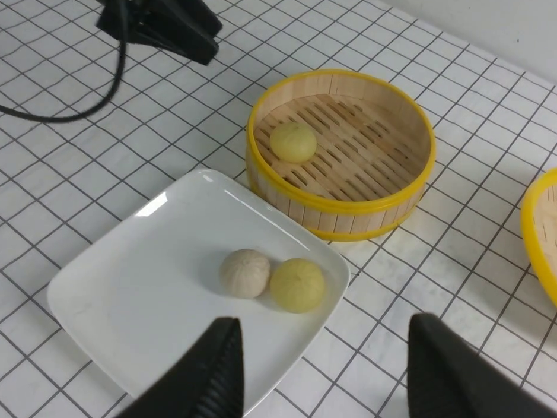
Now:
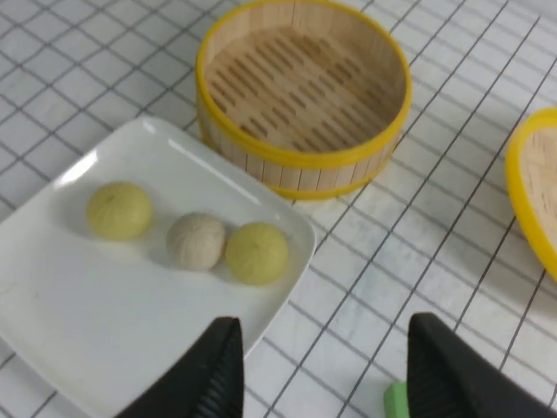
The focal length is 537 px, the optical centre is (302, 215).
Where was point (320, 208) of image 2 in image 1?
[353, 248]
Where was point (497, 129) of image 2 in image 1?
[516, 183]
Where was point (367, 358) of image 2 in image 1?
[395, 379]
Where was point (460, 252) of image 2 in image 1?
[481, 290]
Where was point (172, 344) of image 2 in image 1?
hidden
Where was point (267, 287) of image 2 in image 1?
[307, 314]
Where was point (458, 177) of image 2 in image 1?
[479, 225]
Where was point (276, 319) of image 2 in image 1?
[313, 342]
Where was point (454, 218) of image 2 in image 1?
[476, 260]
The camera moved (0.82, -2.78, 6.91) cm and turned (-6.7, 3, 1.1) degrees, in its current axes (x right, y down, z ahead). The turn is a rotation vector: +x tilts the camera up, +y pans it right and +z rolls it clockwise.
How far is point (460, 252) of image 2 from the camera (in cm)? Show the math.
Match in image 1: (481, 290)
Lens distortion: small
Without the rotation = (481, 290) rotated by (6.7, -3, -1.1) degrees = (450, 223)
Parallax in y = 223 - 252 = -29 px
Pixels from centre = 223 - 215 = 8 px
Depth = (focal length × move down - pixels from centre × move ahead) / parallax = (537 × (-2.78) - 8 × 6.91) / (-29) = (-1492.86 - 55.28) / (-29) = -1548.14 / (-29) = 53.4 cm
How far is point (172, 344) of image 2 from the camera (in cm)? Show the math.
Match in image 1: hidden, so can't triangulate
Depth ≈ 45.1 cm
